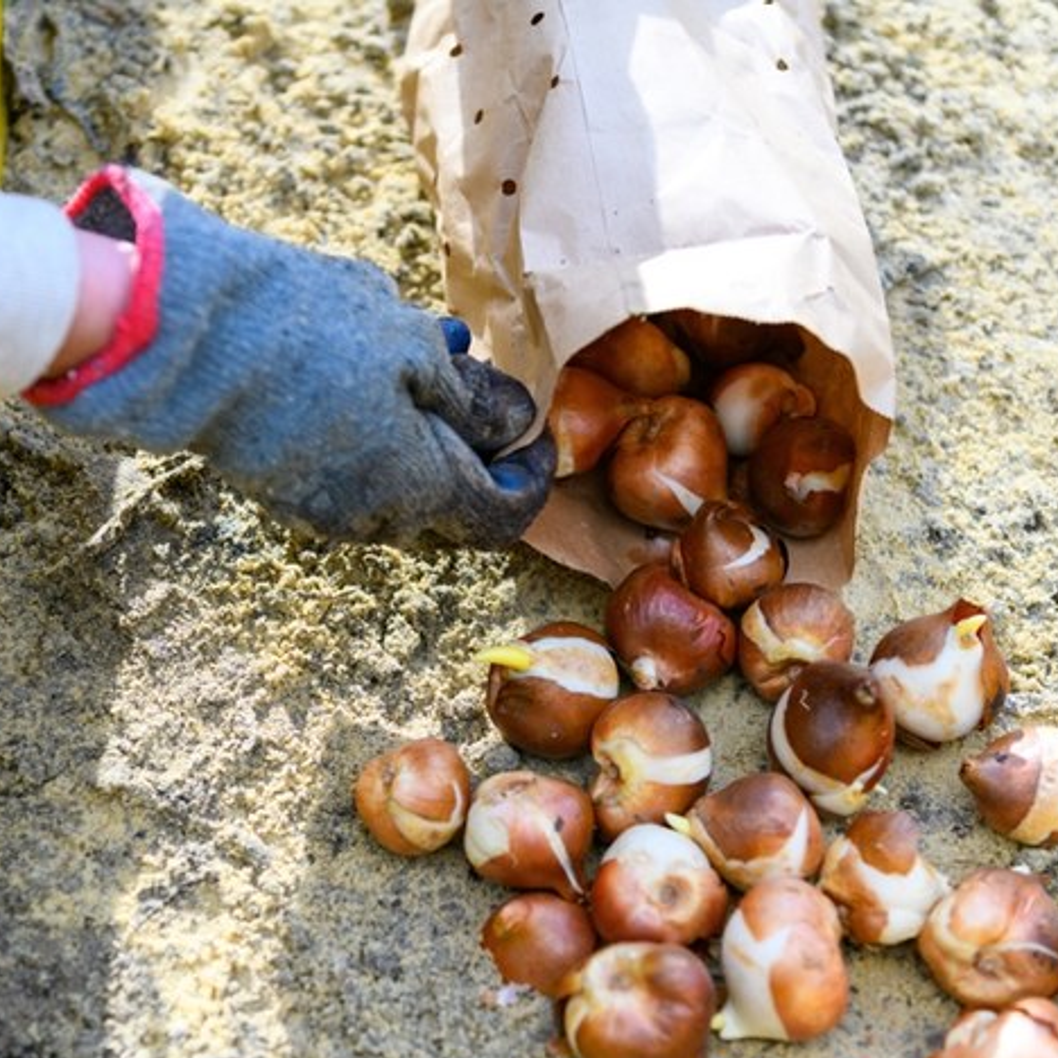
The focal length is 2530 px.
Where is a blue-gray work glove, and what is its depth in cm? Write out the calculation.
Location: (299, 380)
Edges: (68, 209), (539, 507)
Apparent size = √((539 − 68)² + (507 − 209)²) = 557 px
Actual size ≈ 15.7 cm
Depth = focal length × actual size / apparent size = 2530 × 15.7 / 557 = 71.3 cm
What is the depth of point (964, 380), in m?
0.869
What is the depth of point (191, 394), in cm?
69.7
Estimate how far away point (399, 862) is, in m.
0.767
